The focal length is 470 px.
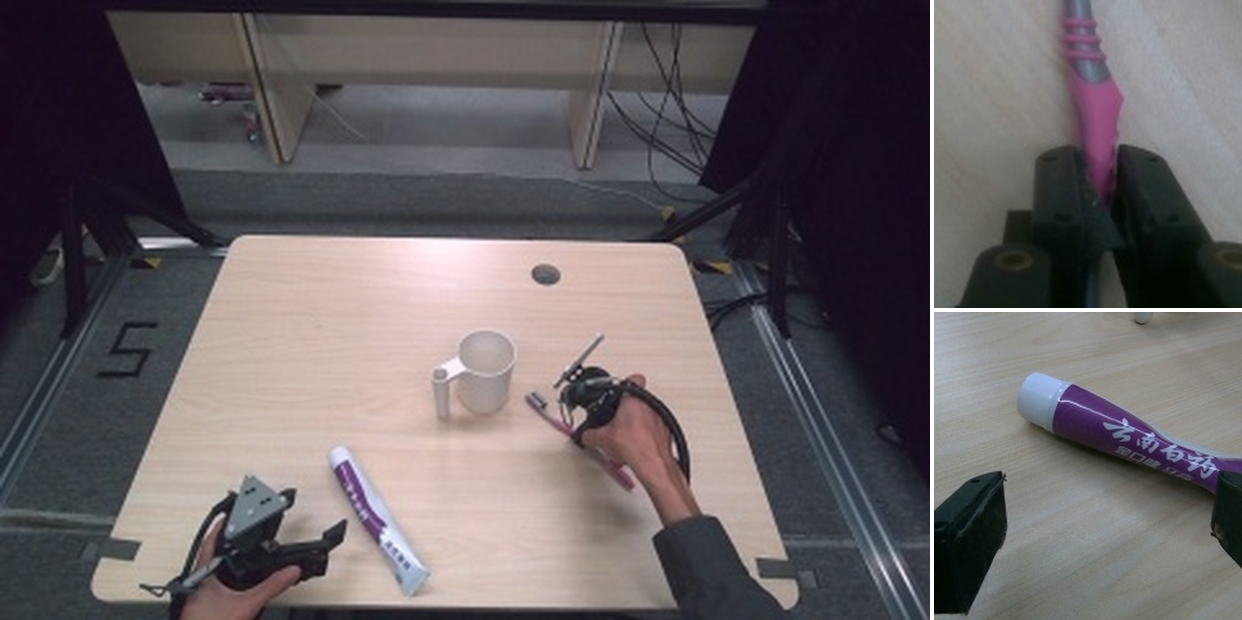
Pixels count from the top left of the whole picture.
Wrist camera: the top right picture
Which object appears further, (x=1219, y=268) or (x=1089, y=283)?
(x=1089, y=283)

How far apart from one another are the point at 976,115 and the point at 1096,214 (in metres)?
0.040

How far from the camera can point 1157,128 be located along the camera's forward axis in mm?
115

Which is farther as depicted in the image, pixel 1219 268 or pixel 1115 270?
pixel 1115 270

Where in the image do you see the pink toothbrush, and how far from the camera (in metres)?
[1092,106], 0.094 metres

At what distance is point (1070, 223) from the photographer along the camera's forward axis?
73 millimetres

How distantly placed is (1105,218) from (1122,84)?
0.037 meters

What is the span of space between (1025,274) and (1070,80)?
56mm

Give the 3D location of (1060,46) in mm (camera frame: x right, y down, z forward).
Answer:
(-7, -25, 110)

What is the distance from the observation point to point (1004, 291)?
0.061 m

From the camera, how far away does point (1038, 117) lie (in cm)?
11.1

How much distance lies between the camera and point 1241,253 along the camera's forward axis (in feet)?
0.236

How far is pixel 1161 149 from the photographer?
116 mm

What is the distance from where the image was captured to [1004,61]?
0.357ft

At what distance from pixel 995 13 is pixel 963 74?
0.016 meters

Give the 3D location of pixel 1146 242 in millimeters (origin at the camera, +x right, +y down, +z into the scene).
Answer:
(9, 14, 74)

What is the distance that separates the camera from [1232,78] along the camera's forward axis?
116 millimetres

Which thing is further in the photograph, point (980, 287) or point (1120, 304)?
point (1120, 304)
